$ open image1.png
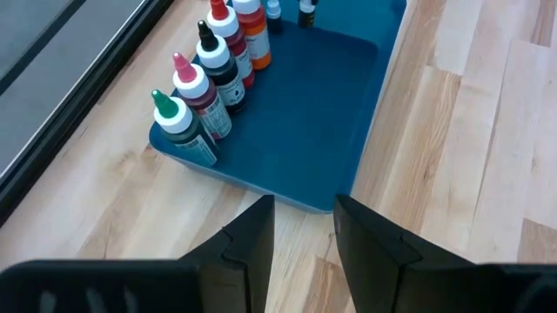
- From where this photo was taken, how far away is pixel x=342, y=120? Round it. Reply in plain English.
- I'd estimate 32 centimetres.
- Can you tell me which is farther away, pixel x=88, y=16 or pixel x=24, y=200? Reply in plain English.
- Pixel x=88, y=16 is the farther one.
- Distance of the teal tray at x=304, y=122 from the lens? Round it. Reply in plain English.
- Its depth is about 33 centimetres.
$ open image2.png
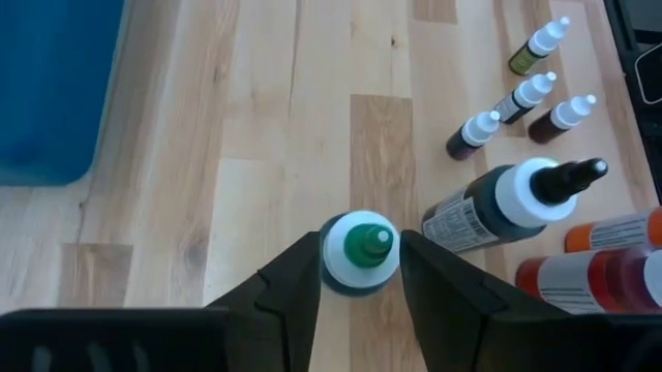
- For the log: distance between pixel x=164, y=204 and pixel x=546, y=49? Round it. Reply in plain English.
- The distance is about 28 centimetres.
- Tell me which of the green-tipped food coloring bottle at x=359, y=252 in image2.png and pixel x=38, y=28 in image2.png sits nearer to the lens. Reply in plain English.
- Looks like the green-tipped food coloring bottle at x=359, y=252 in image2.png.
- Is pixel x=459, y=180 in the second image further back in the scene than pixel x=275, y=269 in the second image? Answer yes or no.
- yes
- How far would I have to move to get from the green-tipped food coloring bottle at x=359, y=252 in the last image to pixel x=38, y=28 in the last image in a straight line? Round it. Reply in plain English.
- Around 19 centimetres.
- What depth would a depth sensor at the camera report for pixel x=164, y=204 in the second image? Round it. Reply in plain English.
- Close to 21 centimetres.
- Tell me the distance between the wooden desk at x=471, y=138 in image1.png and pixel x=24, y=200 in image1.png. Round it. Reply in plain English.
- About 50 centimetres apart.
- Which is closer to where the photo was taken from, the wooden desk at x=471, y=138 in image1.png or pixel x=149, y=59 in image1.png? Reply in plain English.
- I'd say the wooden desk at x=471, y=138 in image1.png.
